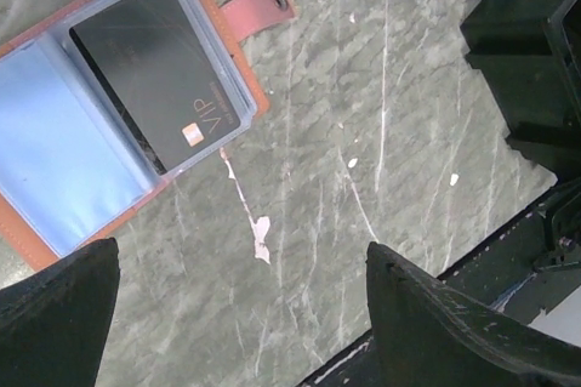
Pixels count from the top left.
Question: The wallet should sit in the middle of the final image. Trimming is not allowed, only adding canvas: which side, right or left?
1. left
2. right
Answer: 1.

Question: Between the wallet and the image centre, which has the smaller pixel x-coordinate, the object or the centre?
1. the object
2. the centre
Answer: 1.

Question: If the photo were read like a map with north at the top, which of the dark credit card at 140,46 or the wallet would be further south?
1. the wallet
2. the dark credit card
Answer: 1.

Question: Were the photo printed and hung upside down on a wall, which of the dark credit card at 140,46 or the wallet would be seen nearer the floor?
1. the wallet
2. the dark credit card
Answer: 2.

